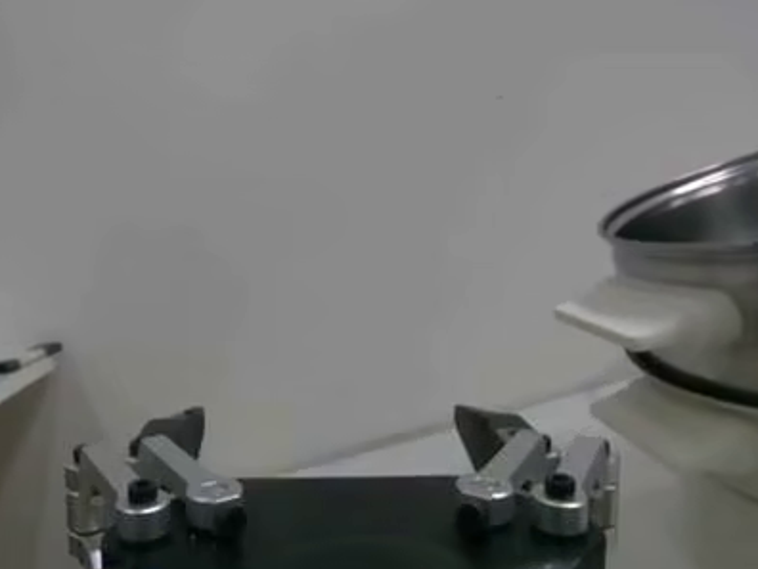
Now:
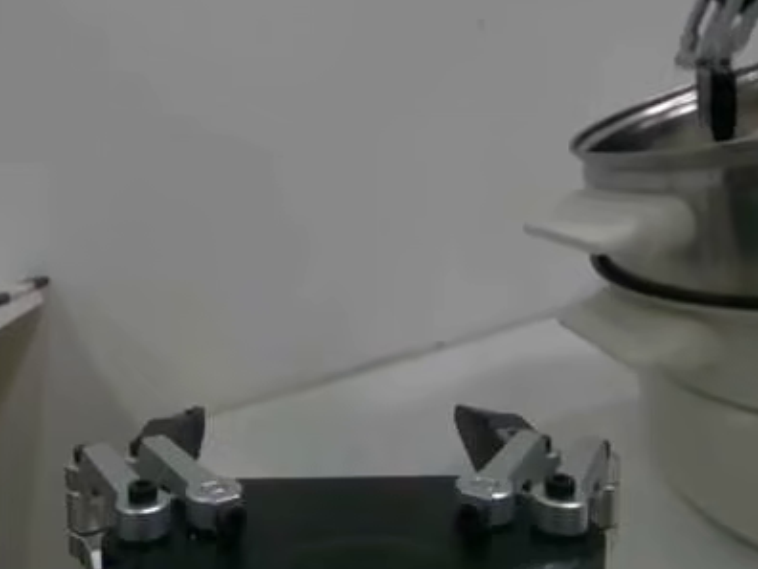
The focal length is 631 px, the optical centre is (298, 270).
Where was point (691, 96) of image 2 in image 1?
[723, 175]
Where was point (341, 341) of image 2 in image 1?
[357, 416]
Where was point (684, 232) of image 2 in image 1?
[729, 330]
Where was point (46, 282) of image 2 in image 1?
[58, 349]
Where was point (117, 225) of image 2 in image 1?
[132, 293]
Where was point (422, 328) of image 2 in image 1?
[440, 403]
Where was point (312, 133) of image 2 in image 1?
[330, 204]
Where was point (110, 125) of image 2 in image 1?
[128, 194]
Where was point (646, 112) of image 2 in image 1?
[676, 190]
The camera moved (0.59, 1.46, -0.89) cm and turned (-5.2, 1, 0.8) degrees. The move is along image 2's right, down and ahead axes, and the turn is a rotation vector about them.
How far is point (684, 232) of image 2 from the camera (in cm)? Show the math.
Same point in image 1: (729, 330)
Lens distortion: small
Corrected for the turn = (729, 330) rotated by (5.2, -1, -0.8) degrees = (712, 266)
Shift in y = 266 - 232 = 34 px
Pixels from centre = 266 - 270 = -4 px
Depth = (focal length · move down - pixels from centre · move ahead) / shift = (631 · 1.46 - (-4) · (-0.89)) / 34 = (921.26 - 3.56) / 34 = 917.7 / 34 = 27.0 cm
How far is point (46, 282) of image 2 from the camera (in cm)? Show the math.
Same point in image 1: (58, 349)
Lens distortion: small
Corrected for the turn = (58, 349) rotated by (5.2, -1, -0.8) degrees = (48, 295)
Shift in y = 295 - 282 = 13 px
Pixels from centre = 295 - 270 = 25 px
Depth = (focal length · move down - pixels from centre · move ahead) / shift = (631 · 1.46 - 25 · (-0.89)) / 13 = (921.26 - (-22.25)) / 13 = 943.51 / 13 = 72.6 cm
